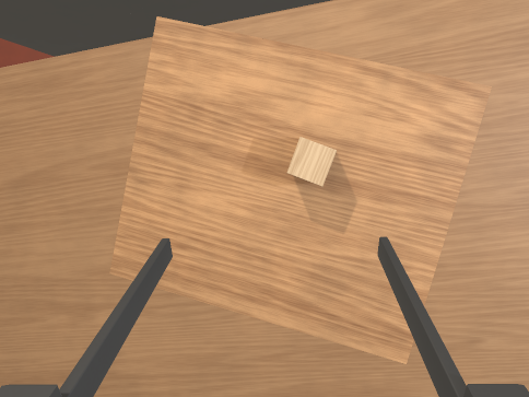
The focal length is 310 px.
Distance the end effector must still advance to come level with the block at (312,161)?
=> 19.9 cm
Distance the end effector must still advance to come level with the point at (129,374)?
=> 18.1 cm
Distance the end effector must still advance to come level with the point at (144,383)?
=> 17.5 cm
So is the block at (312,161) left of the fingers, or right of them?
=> Right
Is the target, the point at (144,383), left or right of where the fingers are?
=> Left
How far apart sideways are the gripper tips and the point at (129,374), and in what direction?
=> Left: 22.0 cm
